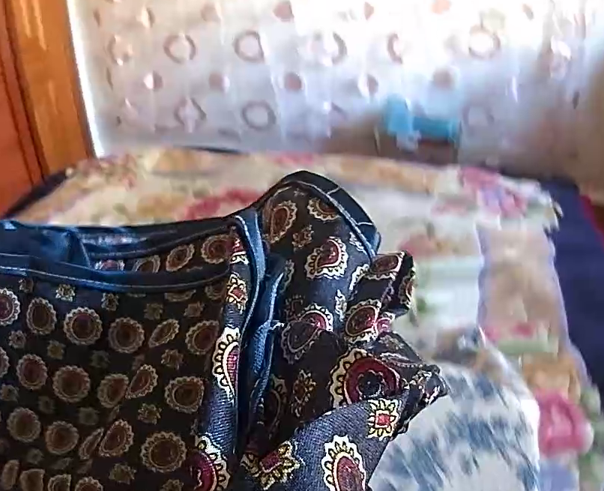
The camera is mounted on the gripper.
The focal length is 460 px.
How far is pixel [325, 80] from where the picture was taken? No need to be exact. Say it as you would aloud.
One hundred eighty-three centimetres.
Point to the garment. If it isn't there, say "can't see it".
[54, 379]
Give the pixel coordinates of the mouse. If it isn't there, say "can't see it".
can't see it
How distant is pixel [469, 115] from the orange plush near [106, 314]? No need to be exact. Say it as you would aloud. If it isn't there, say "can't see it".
can't see it
